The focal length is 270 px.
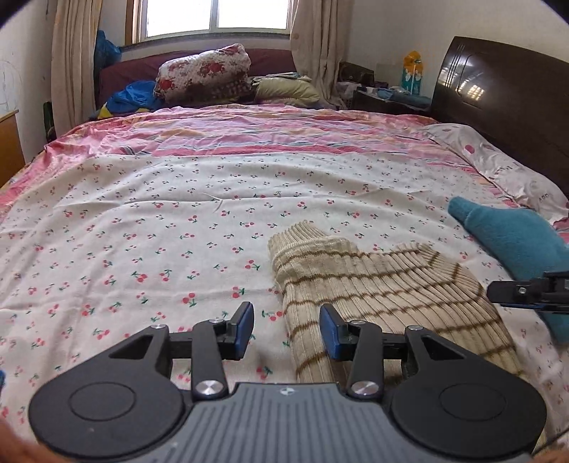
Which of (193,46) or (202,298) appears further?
(193,46)

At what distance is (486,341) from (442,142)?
93.2cm

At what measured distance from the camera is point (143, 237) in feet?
0.98

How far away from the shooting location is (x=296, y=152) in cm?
56.4

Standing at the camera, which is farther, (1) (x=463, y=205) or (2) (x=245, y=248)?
(1) (x=463, y=205)

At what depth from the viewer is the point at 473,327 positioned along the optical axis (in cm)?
16.6

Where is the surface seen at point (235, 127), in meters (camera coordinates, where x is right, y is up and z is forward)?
(-0.149, 0.347, 0.698)

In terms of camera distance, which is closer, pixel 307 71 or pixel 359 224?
pixel 359 224

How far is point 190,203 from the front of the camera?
377mm

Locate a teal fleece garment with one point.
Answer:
(516,242)

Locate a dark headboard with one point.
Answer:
(505, 96)

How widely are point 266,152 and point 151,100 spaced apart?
1.35 meters

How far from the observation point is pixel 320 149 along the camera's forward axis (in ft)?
1.98

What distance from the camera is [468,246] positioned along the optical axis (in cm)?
34.2

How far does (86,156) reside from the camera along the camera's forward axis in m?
0.54

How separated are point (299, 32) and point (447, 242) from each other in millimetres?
2044

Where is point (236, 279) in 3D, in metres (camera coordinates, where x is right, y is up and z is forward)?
(-0.051, -0.031, 0.261)

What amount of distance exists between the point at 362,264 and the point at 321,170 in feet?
0.96

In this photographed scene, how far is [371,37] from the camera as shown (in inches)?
65.69

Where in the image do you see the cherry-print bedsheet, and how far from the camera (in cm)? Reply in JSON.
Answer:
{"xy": [160, 232], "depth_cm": 31.4}
